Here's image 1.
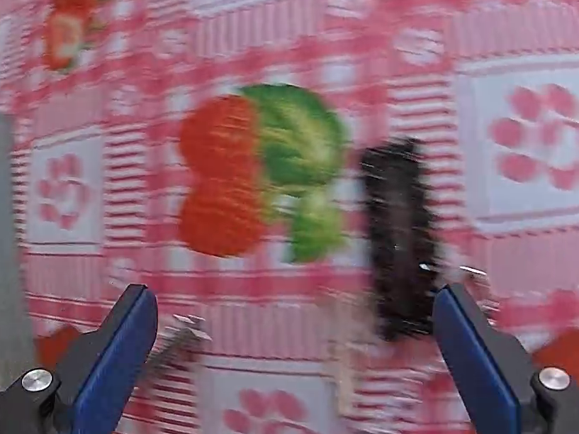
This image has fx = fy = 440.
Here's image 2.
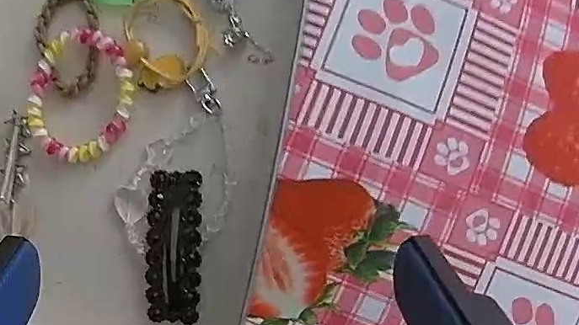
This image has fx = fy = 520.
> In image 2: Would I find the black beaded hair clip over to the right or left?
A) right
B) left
B
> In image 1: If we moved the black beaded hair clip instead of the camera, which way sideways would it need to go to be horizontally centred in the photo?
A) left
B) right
A
